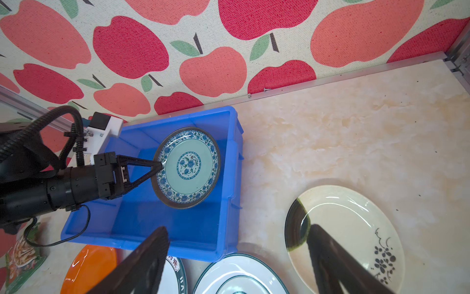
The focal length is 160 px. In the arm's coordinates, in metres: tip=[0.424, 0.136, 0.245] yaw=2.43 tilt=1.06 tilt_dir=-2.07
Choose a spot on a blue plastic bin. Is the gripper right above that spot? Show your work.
Blue plastic bin: pixel (203, 227)
Spot straight below the gripper: (282, 244)
Gap right in the image: about -0.150 m
Gap up in the image: about 0.029 m
Image right, in the arm's axes = (cos(yaw), sin(yaw)) = (cos(2.43), sin(2.43)) = (-0.757, 0.653)
Image up, in the arm's axes = (-sin(yaw), cos(yaw)) = (-0.653, -0.757)
Move = gap right * image right + gap up * image up = -0.150 * (-0.757, 0.653) + 0.029 * (-0.653, -0.757) = (0.095, -0.120) m
Target = tip + move = (0.424, 0.136) + (0.095, -0.120) = (0.519, 0.016) m
Length of the move = sqrt(0.095^2 + (-0.120)^2) = 0.153 m
Lined up (within 0.02 m)? 0.153 >= 0.02, so no
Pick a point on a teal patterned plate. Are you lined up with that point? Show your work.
Teal patterned plate: pixel (188, 155)
Spot straight below the gripper: (282, 244)
Gap right in the image: about -0.162 m
Gap up in the image: about 0.150 m
Image right, in the arm's axes = (cos(yaw), sin(yaw)) = (cos(2.43), sin(2.43)) = (-0.757, 0.653)
Image up, in the arm's axes = (-sin(yaw), cos(yaw)) = (-0.653, -0.757)
Move = gap right * image right + gap up * image up = -0.162 * (-0.757, 0.653) + 0.150 * (-0.653, -0.757) = (0.025, -0.219) m
Target = tip + move = (0.424, 0.136) + (0.025, -0.219) = (0.449, -0.083) m
Length of the move = sqrt(0.025^2 + (-0.219)^2) = 0.220 m
Lined up (within 0.02 m)? 0.220 >= 0.02, so no
